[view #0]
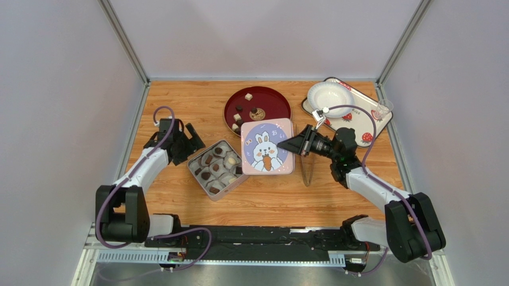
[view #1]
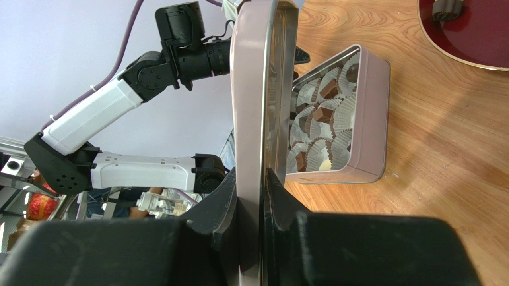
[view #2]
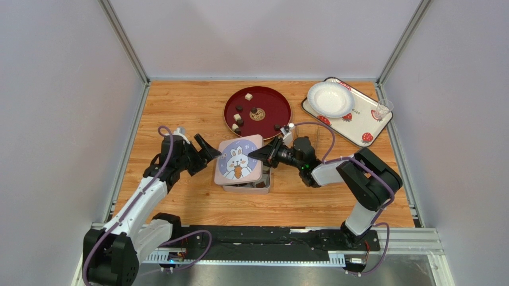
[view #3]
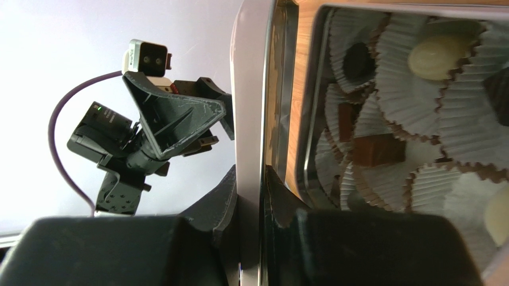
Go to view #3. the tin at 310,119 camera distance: 271 mm
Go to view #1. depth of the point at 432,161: 268 mm
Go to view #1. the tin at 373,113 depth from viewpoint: 323 mm
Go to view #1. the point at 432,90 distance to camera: 293 mm
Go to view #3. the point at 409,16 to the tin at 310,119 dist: 122 mm
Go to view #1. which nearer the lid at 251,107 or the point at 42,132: the lid at 251,107
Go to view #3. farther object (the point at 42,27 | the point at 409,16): the point at 42,27
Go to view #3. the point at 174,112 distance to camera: 260 mm
